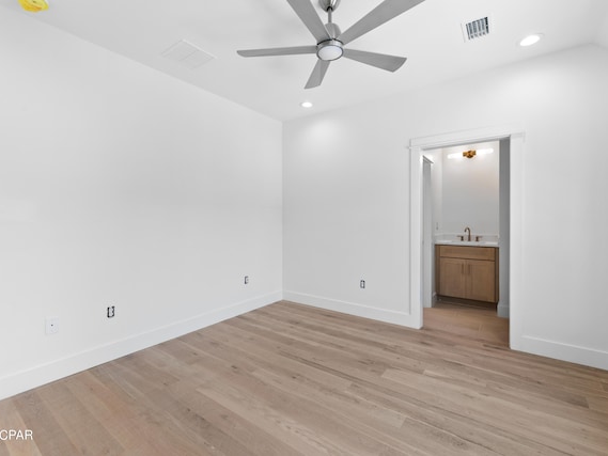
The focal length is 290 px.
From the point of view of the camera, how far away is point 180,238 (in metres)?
3.17

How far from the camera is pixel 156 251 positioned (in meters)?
2.96

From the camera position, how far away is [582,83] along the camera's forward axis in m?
2.55

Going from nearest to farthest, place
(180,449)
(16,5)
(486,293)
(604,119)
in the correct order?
(180,449), (16,5), (604,119), (486,293)

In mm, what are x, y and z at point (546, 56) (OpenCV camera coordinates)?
(2220, -1576, 2688)

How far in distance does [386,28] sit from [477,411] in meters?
2.85

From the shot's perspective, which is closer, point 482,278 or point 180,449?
point 180,449

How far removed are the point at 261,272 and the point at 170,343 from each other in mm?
1557

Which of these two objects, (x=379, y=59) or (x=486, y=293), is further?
(x=486, y=293)

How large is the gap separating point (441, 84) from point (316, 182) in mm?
1898

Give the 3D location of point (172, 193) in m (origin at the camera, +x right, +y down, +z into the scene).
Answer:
(-1.42, -0.37, 3.09)

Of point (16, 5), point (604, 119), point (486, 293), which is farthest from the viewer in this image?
point (486, 293)

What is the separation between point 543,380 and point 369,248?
6.62ft

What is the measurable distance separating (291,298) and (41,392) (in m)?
2.95

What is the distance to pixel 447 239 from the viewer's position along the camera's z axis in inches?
202

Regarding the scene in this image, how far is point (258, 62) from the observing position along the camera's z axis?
2.80 m

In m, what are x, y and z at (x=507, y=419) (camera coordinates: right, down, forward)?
(1.29, 1.21, 1.86)

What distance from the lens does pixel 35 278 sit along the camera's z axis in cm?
217

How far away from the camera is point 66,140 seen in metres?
2.33

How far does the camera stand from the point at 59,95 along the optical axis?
7.52 feet

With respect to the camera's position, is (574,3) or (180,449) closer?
(180,449)

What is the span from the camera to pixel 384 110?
362 cm

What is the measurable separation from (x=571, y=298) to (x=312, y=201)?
297 centimetres
